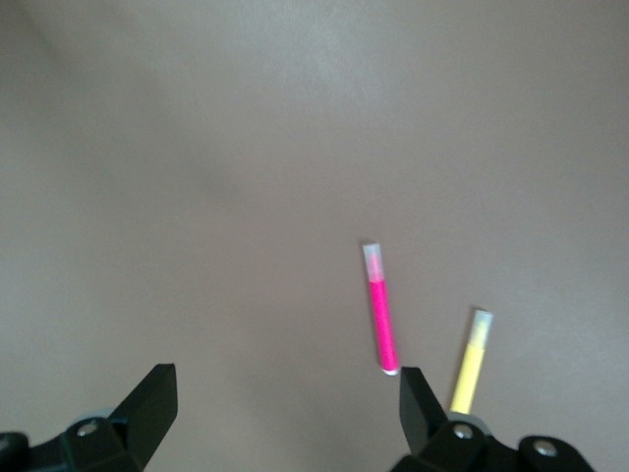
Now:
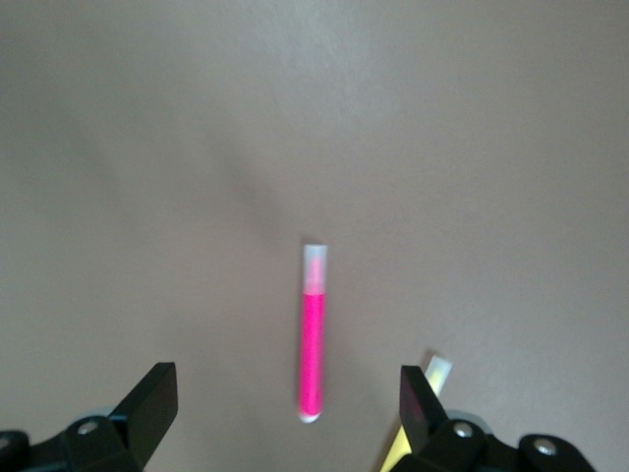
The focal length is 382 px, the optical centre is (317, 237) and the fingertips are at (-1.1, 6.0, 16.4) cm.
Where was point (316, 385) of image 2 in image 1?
[392, 347]
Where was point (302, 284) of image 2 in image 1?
[366, 275]
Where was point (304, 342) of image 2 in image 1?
[376, 318]
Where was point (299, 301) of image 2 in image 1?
[366, 287]
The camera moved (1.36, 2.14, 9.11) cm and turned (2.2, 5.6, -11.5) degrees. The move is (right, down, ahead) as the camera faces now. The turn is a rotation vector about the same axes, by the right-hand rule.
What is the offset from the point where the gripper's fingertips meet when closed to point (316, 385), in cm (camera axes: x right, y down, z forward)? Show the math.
Match in image 1: (392, 347)
Lens distortion: small
Without the rotation = (392, 347) rotated by (-2.2, -5.6, 11.5) degrees = (330, 371)
Shift in x = 330 - 316 = 14 px
Pixels from centre = 330 - 317 = 13 px
Depth = (focal length · move right - pixels from centre · move ahead) / shift = (382 · 1.36 - 13 · 9.11) / 14 = (519.52 - 118.43) / 14 = 401.09 / 14 = 28.6 cm
Right of the camera = (x - centre x) · depth / focal length = (316 - 317) · 28.6 / 382 = -0.1 cm
Down from the camera = (y - centre y) · depth / focal length = (385 - 237) · 28.6 / 382 = 11.1 cm
From the fingertips = (right, down, depth) - fingertips = (-0.1, 11.1, 28.6) - (-1.1, 6.0, 16.4) = (1.0, 5.1, 12.2) cm
Between the fingers? no
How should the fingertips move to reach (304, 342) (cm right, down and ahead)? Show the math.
Match in image 1: (376, 318)
Lens distortion: small, but the parallax is too slight for a reliable depth
Estimated depth ≈ 28.3 cm
Right of the camera = (x - centre x) · depth / focal length = (304 - 317) · 28.3 / 382 = -1.0 cm
Down from the camera = (y - centre y) · depth / focal length = (342 - 237) · 28.3 / 382 = 7.8 cm
From the fingertips = (right, down, depth) - fingertips = (-1.0, 7.8, 28.3) - (-1.1, 6.0, 16.4) = (0.1, 1.8, 11.9) cm
Between the fingers? no
